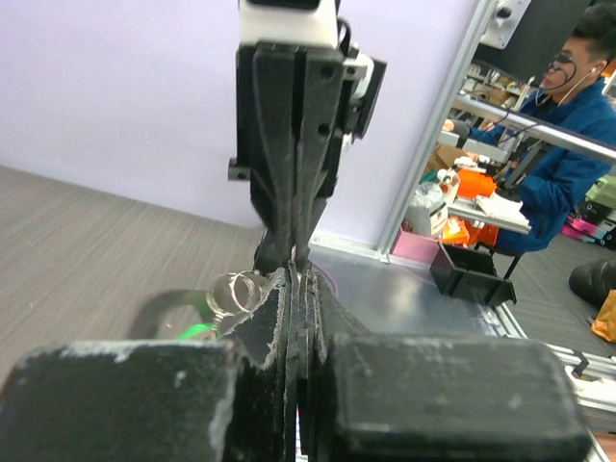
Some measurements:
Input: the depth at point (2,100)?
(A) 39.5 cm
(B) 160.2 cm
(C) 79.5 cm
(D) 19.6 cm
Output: (C)
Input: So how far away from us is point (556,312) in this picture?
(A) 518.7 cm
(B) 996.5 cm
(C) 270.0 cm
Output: (C)
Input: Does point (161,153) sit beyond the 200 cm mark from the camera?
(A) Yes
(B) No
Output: (B)
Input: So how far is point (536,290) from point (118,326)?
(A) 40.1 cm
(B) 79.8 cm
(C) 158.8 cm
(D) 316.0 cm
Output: (D)
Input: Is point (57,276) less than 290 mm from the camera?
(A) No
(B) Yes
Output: (A)
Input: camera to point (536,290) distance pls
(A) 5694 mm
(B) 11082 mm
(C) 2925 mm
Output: (C)
